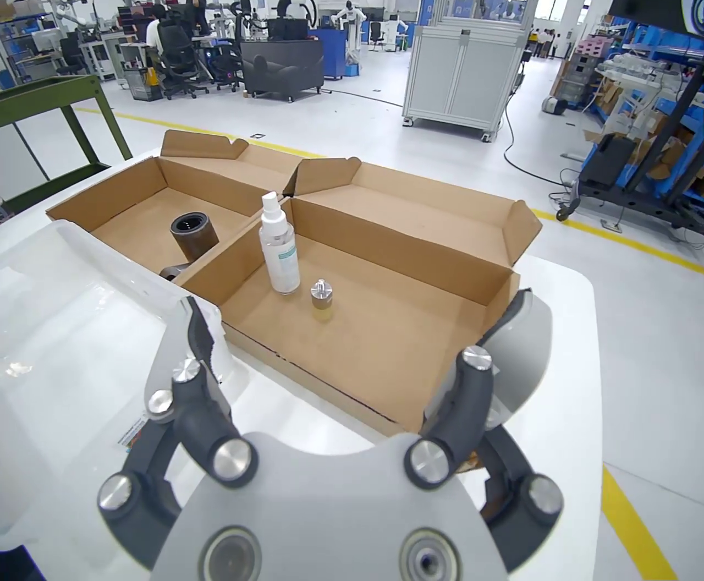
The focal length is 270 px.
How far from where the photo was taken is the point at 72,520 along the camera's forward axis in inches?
7.19

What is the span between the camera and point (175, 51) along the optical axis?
3.38 m

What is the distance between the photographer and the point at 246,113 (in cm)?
300.3

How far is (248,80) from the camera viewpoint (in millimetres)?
3346

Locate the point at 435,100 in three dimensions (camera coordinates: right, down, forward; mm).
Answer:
(869, -1647, 2334)

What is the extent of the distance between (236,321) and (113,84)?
6.39m

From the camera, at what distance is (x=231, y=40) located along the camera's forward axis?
3798 millimetres

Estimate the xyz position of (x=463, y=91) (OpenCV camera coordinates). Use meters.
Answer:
(1.071, -1.645, 2.190)

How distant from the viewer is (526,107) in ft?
10.90

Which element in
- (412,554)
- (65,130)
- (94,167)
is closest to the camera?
(412,554)

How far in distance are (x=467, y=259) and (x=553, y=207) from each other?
6.289ft

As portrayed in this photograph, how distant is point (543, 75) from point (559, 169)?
4314 millimetres

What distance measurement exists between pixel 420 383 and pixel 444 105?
9.199 ft

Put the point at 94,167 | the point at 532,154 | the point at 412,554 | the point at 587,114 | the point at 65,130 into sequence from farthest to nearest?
the point at 587,114 > the point at 65,130 > the point at 532,154 > the point at 94,167 > the point at 412,554

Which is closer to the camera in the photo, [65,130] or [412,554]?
[412,554]

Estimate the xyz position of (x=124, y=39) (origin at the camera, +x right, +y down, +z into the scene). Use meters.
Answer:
(-3.094, -3.443, 3.401)

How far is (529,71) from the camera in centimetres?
482.4

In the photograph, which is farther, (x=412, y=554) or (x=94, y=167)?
(x=94, y=167)

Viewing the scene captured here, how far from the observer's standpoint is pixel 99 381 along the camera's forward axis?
0.919 feet

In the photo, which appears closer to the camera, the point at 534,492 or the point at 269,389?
the point at 534,492

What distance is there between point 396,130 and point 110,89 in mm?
4867

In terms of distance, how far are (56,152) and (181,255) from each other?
3.31 m

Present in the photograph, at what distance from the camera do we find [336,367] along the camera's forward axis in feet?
0.95
